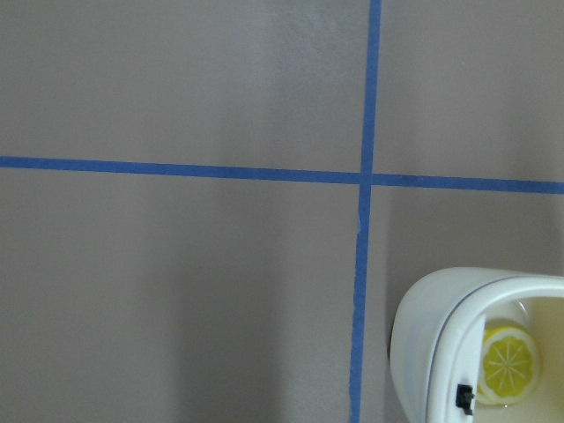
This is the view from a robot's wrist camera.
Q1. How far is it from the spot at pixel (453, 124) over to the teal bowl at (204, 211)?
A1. No teal bowl in view.

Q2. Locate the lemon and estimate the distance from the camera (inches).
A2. (508, 361), 12.7 inches

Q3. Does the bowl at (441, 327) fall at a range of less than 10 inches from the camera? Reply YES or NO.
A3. YES.

